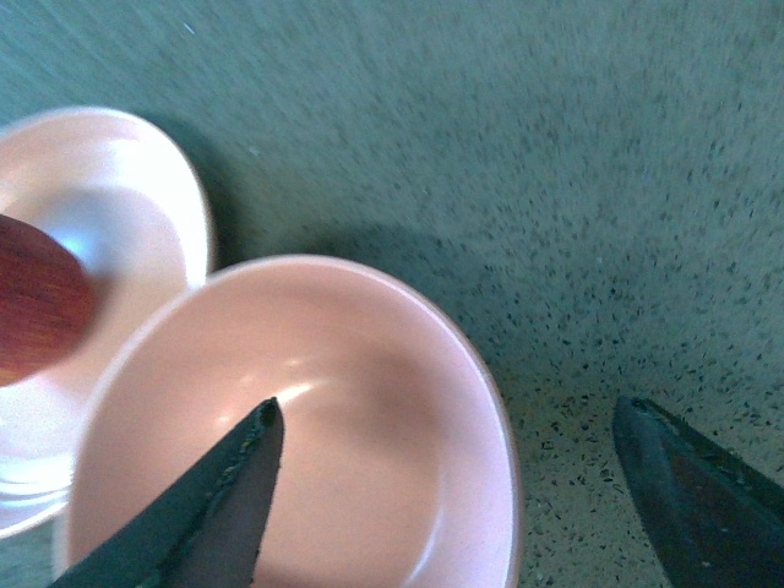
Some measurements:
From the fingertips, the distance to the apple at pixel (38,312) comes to 190 millimetres.
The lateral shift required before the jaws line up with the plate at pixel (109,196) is 159 millimetres left.
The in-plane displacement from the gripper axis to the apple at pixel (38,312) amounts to 158 millimetres left and 37 millimetres down.
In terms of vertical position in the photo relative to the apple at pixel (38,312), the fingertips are further down.
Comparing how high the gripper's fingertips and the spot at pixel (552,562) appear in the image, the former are higher.
